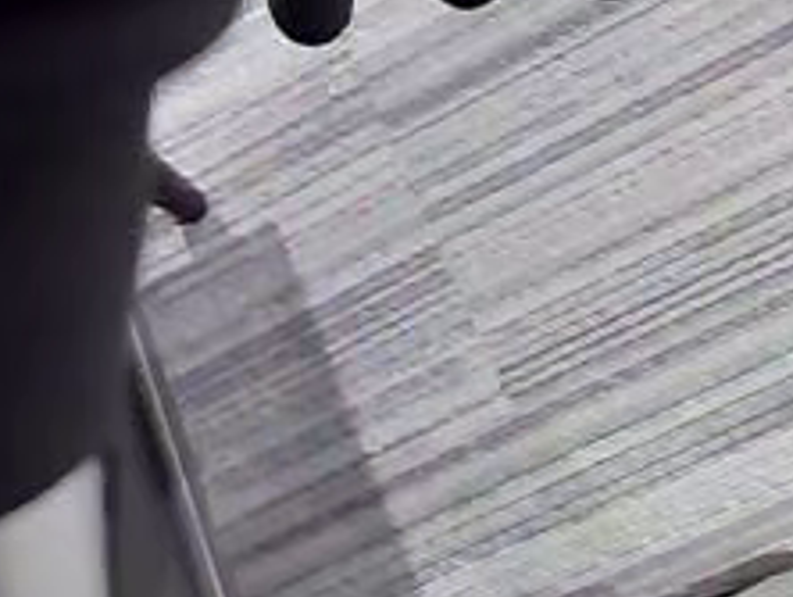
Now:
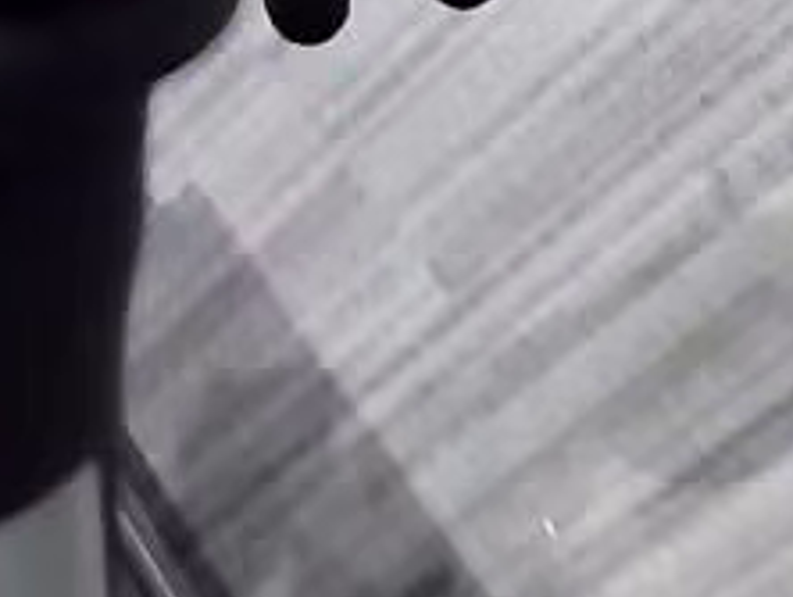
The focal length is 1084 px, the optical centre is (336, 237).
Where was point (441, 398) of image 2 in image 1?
[478, 511]
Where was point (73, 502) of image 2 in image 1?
on the gripper
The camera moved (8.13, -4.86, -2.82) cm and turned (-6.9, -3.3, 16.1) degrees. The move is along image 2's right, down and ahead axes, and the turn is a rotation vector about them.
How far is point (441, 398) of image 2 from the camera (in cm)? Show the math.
Same point in image 1: (478, 511)
Lens distortion: small
Corrected for the turn = (478, 511) rotated by (6.9, 3.3, -16.1) degrees = (590, 322)
Disparity in x = 590 − 441 = 149 px
Pixels from centre = 590 − 336 = 254 px
Depth = (focal length × move right − pixels from centre × move ahead) / disparity = (1084 × 8.13 − 254 × (-2.82)) / 149 = (8812.92 − (-716.28)) / 149 = 9529.2 / 149 = 64.0 cm
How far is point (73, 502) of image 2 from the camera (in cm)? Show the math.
Same point in image 1: it moves with the camera, so can't triangulate
Depth ≈ 7.1 cm
